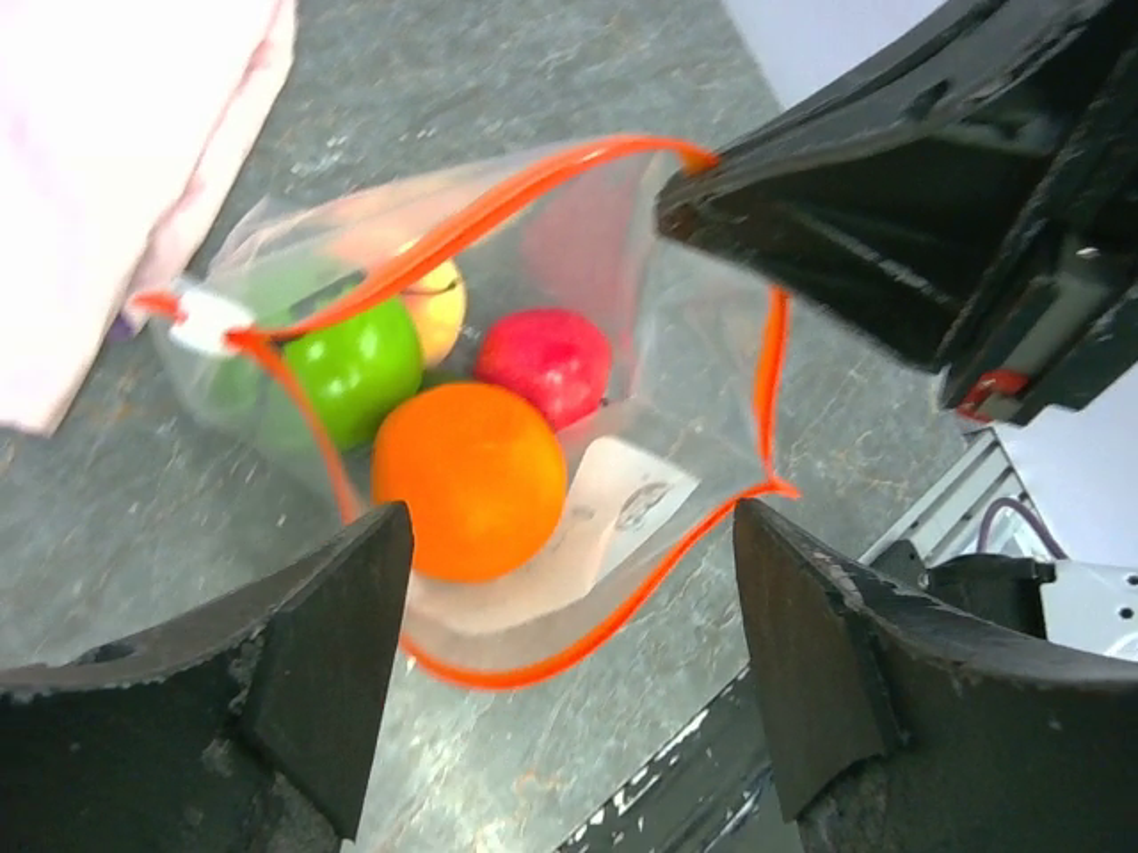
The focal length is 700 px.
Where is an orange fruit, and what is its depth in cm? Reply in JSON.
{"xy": [472, 457], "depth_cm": 25.3}
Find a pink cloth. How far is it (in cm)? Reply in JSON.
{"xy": [136, 102], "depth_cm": 33.5}
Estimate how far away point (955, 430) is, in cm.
66.5
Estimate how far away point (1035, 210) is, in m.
0.115
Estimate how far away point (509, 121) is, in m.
0.490
